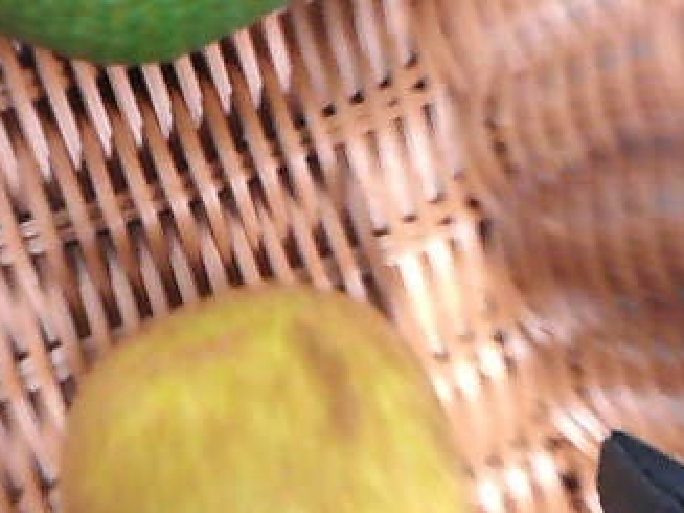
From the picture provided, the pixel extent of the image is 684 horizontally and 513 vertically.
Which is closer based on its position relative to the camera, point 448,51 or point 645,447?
point 645,447

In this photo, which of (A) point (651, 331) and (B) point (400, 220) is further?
(B) point (400, 220)

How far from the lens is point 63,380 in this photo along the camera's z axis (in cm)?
15.8

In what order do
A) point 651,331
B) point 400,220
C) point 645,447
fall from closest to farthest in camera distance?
point 645,447 → point 651,331 → point 400,220

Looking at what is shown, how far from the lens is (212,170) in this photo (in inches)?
6.20

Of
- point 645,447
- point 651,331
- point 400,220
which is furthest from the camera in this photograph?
point 400,220

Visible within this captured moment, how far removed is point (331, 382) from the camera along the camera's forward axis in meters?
0.114

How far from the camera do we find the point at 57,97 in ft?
0.501

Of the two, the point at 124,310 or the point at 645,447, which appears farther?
the point at 124,310

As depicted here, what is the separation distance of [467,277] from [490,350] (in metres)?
0.013

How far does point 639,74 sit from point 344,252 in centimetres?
5.7

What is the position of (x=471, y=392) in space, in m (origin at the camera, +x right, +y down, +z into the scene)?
(0.022, 0.023, 0.167)

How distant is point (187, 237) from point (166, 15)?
48 millimetres

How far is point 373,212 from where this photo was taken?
0.531 feet

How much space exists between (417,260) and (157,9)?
0.219 ft

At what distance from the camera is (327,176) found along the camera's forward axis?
0.160m

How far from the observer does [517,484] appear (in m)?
0.170

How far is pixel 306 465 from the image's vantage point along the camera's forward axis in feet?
0.366

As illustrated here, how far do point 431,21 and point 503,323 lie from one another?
52 millimetres

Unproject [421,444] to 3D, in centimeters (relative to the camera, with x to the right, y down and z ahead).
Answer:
(1.0, 2.3, 12.0)

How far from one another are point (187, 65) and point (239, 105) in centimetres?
1.1

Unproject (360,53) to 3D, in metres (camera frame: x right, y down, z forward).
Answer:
(0.003, -0.034, 0.158)

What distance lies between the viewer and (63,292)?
156 mm
